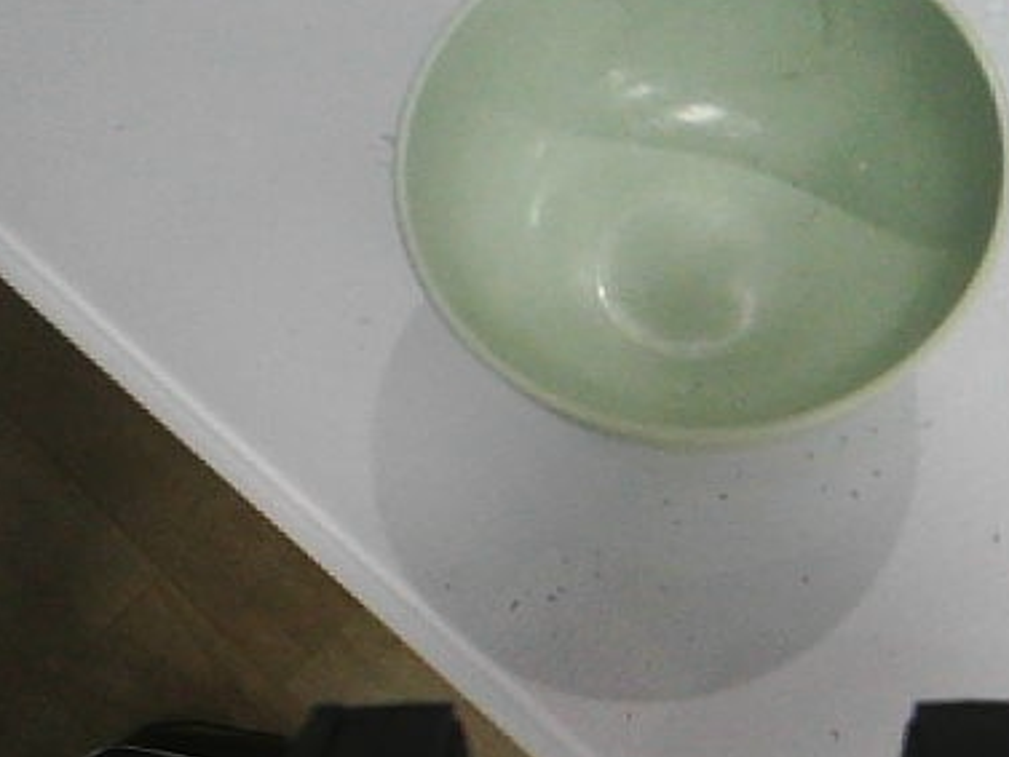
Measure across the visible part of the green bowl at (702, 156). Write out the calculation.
Actual size: about 12.6 cm
Edges: (463, 13), (937, 329)
Apparent size = sqrt((937 - 463)^2 + (329 - 13)^2) = 570 px
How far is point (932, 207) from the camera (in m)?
0.302
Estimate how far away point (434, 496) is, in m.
0.329
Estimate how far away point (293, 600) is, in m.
1.213
